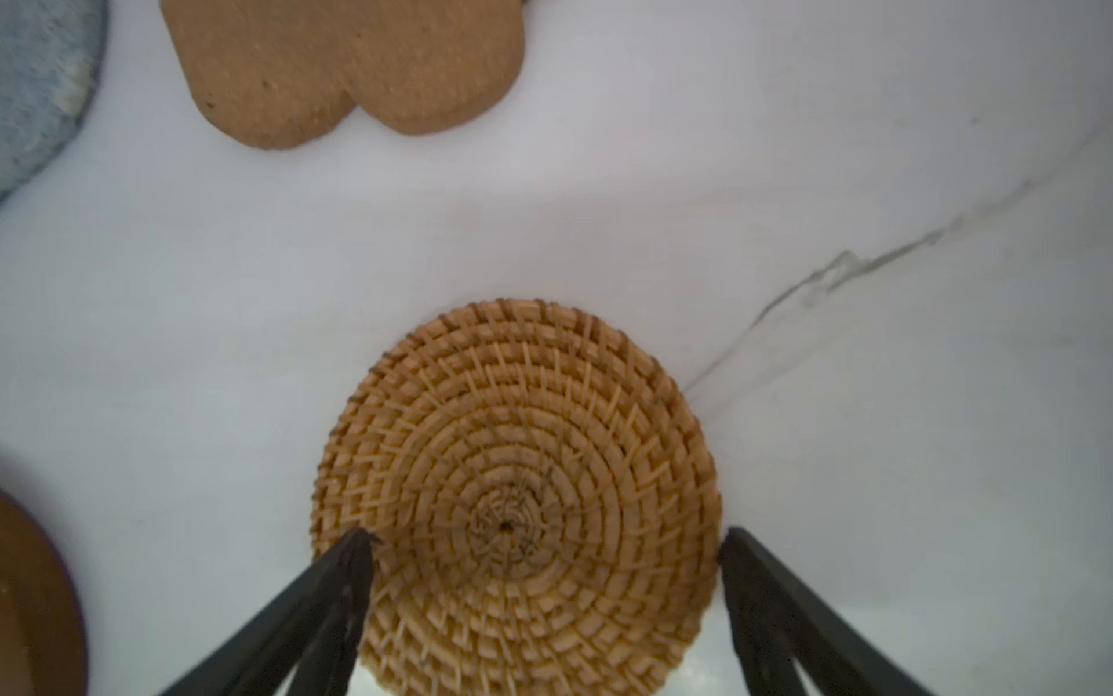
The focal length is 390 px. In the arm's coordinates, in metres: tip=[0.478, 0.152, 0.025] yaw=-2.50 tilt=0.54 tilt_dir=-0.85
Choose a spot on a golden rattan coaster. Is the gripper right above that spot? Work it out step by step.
Golden rattan coaster: at (518, 481)
Where the gripper would land: (546, 556)
Gap right in the picture: about -0.007 m
Gap up in the picture: about 0.017 m
Picture right, in the arm's axes = (cos(yaw), sin(yaw)) = (cos(-2.50), sin(-2.50)) = (-0.801, -0.598)
Picture up, in the arm's axes = (-sin(yaw), cos(yaw)) = (0.598, -0.801)
Move = gap right * picture right + gap up * picture up = -0.007 * (-0.801, -0.598) + 0.017 * (0.598, -0.801) = (0.016, -0.009) m
Target = tip + move = (0.478, 0.152) + (0.016, -0.009) = (0.494, 0.143) m
Distance to move = sqrt(0.016^2 + (-0.009)^2) = 0.018 m
Lined up (within 0.02 m)? 0.018 < 0.02, so yes
